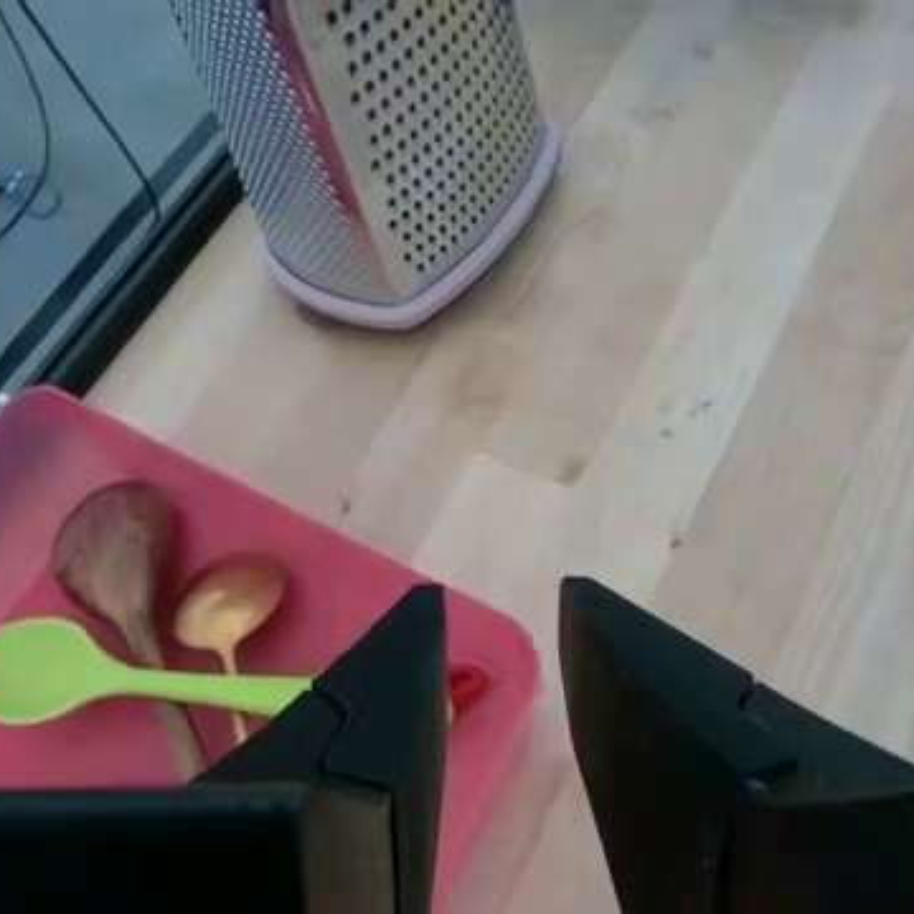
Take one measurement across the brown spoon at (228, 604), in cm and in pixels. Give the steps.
Real span ≈ 4.5 cm
Opposite edges: (202, 647), (260, 555)
Span in pixels = √((260 − 202)² + (647 − 555)²) = 109 px
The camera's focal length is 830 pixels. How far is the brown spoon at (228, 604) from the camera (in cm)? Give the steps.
Depth = focal length × real span / span in pixels = 830 × 4.5 / 109 = 34.3 cm
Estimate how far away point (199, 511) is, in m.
0.369
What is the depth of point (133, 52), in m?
2.283
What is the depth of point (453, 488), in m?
0.363
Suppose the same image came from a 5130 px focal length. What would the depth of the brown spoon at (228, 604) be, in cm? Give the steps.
Depth = focal length × real span / span in pixels = 5130 × 4.5 / 109 = 211.8 cm
